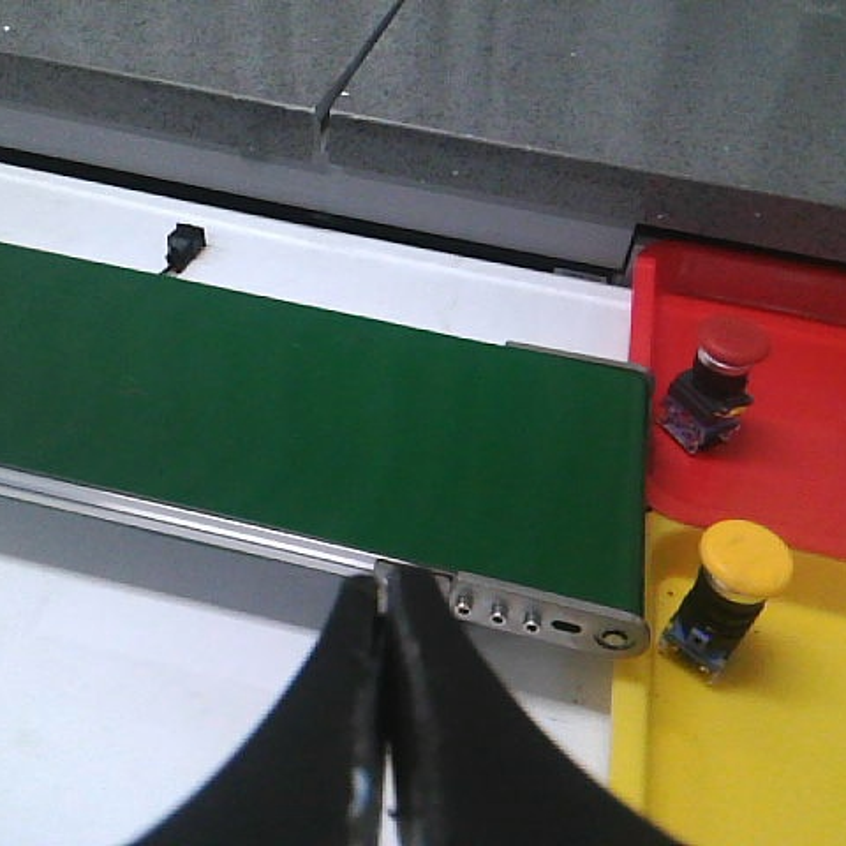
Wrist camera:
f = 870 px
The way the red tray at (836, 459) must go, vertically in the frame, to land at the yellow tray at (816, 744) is down.
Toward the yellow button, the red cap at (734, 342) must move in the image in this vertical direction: down.
